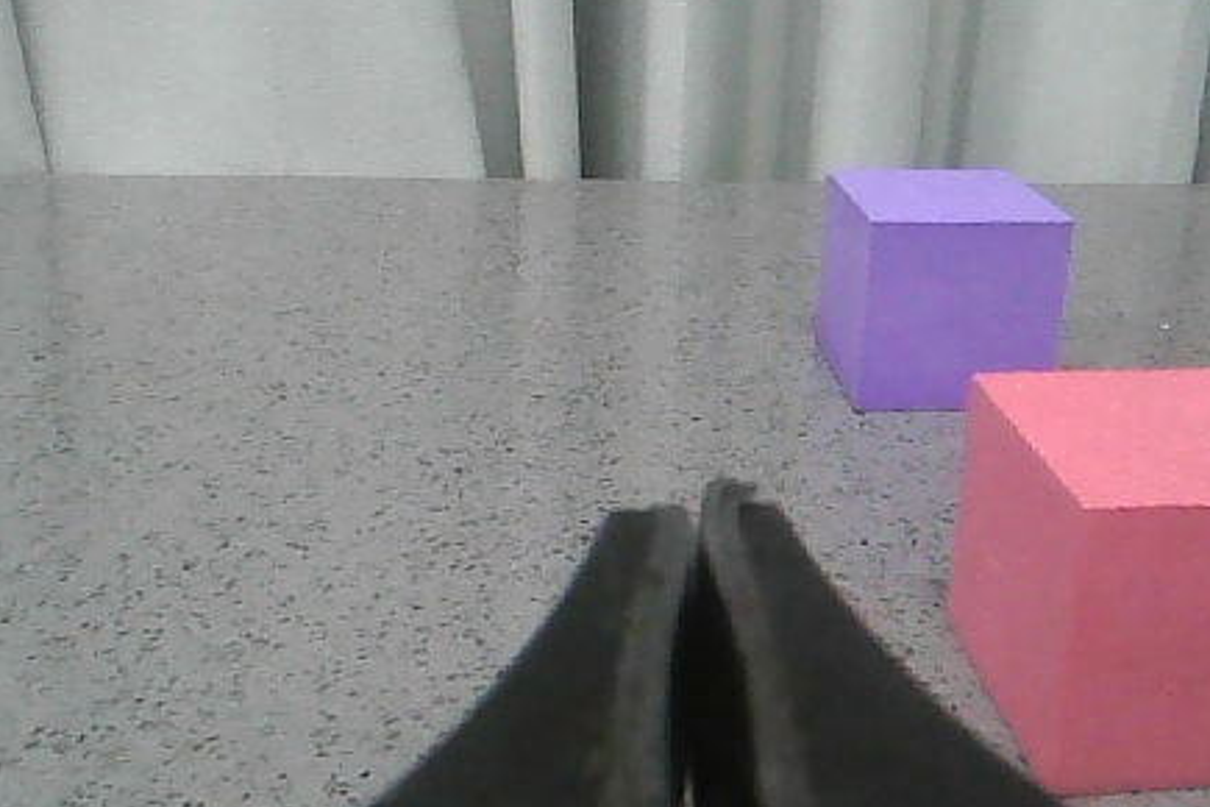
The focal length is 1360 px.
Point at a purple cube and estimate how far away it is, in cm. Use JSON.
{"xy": [944, 257], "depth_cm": 39.2}
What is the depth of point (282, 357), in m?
0.431
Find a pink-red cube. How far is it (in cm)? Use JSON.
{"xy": [1178, 555], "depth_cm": 23.5}
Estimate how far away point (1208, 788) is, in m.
0.252
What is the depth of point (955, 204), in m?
0.408
